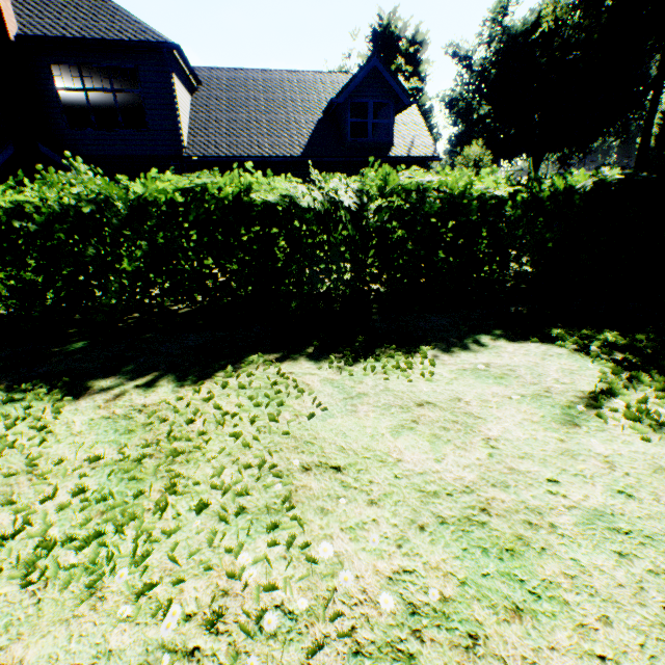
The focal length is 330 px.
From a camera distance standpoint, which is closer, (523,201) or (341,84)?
(523,201)

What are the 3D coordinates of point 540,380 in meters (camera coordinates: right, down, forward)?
(2.37, 0.55, 3.78)

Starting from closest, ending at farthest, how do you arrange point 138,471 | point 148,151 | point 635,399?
point 138,471, point 635,399, point 148,151

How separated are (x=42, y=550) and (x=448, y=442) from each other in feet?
9.94

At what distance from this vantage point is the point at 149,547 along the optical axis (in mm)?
2180

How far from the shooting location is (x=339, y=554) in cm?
200

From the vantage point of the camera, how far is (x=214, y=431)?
3086 millimetres

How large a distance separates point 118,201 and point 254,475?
4574mm

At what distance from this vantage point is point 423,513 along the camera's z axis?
223cm

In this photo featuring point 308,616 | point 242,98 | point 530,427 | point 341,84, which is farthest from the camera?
point 341,84

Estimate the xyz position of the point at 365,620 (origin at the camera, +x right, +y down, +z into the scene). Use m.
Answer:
(0.17, 1.48, 1.71)

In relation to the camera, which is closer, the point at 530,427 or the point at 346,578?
the point at 346,578

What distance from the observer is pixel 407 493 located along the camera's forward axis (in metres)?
2.39

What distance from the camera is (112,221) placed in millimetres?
4746

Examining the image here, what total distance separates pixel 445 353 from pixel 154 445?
3.55 m

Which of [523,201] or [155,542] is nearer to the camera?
[155,542]

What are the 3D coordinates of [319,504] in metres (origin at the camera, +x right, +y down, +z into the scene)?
(-0.09, 1.20, 2.31)

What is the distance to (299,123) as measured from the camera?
14.6 meters

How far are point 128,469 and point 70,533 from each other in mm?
593

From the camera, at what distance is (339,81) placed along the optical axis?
55.0 feet

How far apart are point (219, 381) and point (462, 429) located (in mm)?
2688

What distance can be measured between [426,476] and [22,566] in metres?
2.78

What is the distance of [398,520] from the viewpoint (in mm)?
2195
